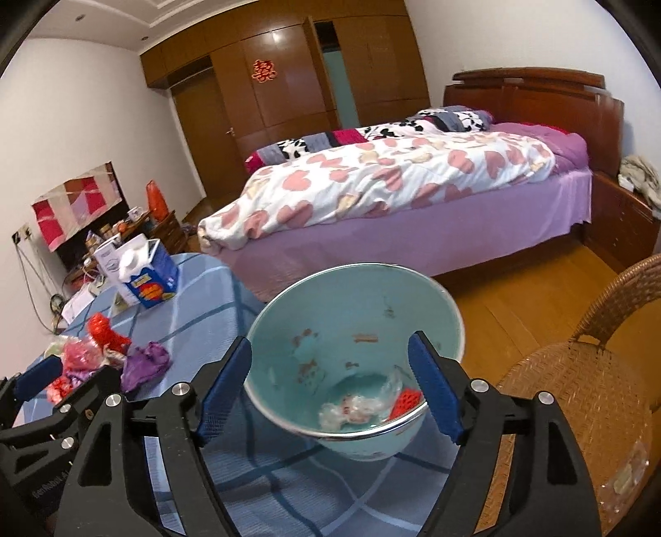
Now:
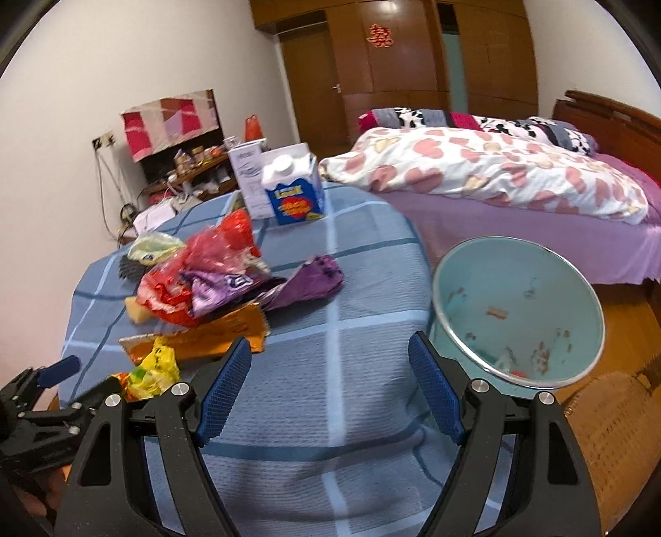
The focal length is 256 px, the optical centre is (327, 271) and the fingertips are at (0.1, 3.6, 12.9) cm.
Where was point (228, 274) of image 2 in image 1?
[93, 370]
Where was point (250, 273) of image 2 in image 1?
[113, 364]
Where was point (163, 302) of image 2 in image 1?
[61, 398]
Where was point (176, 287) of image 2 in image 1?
[66, 385]
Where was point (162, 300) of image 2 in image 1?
[61, 396]
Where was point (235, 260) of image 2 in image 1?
[98, 357]
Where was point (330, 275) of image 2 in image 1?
[152, 360]
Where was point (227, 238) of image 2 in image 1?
[93, 339]
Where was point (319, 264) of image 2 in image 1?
[141, 353]
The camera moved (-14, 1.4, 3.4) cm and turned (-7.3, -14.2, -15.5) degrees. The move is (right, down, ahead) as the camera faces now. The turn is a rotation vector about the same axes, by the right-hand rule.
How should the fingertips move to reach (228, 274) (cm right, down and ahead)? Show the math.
In image 1: (93, 370)
Lens distortion: too large to triangulate
Depth by eye: about 20.6 cm
Right of the camera: about -8.4 cm
Down from the camera: about 0.3 cm
Offset = (right, down, depth) - fingertips = (-8.4, 0.3, 20.6) - (0.1, 3.6, 12.9) = (-8.5, -3.3, 7.7) cm
Between the fingers? no
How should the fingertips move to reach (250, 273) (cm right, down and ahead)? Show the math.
In image 1: (113, 364)
Lens distortion: too large to triangulate
Depth by eye: about 22.2 cm
Right of the camera = (x - centre x) * depth / focal length = (250 - 327) * 22.2 / 256 = -6.7 cm
Down from the camera = (y - centre y) * depth / focal length = (273 - 271) * 22.2 / 256 = 0.2 cm
Offset = (right, down, depth) - fingertips = (-6.7, 0.2, 22.2) - (0.1, 3.6, 12.9) = (-6.8, -3.4, 9.3) cm
Between the fingers? no
